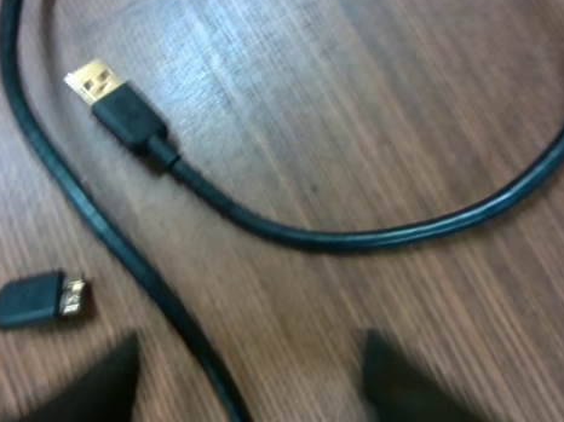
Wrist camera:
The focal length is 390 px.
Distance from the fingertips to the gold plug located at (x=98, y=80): 3.8 inches.
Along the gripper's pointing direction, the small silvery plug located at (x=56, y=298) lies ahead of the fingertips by 0.8 inches.
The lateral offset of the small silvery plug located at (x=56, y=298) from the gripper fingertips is 2.3 inches left.
